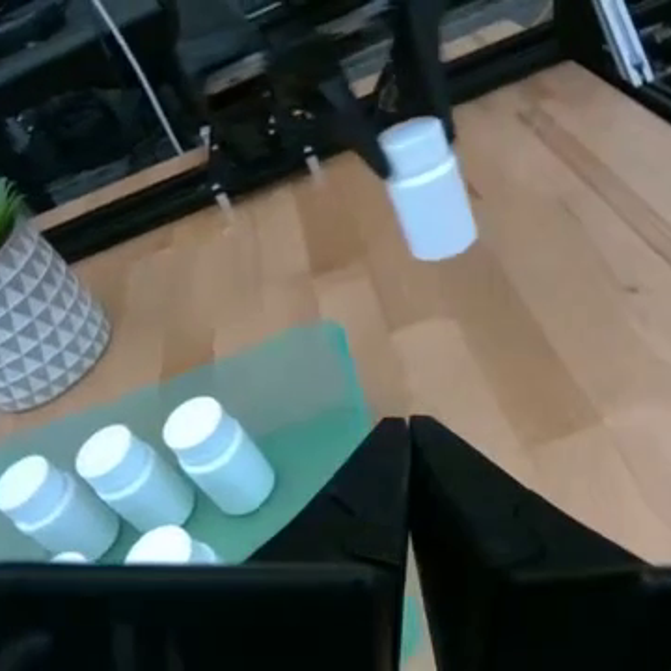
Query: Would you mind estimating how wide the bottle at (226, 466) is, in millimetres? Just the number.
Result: 38
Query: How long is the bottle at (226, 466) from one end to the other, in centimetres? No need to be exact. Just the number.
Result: 8
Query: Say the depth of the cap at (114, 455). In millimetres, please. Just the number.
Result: 334
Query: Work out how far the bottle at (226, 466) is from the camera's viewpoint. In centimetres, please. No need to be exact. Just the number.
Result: 34
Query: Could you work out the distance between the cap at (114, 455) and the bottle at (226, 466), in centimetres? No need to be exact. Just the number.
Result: 6
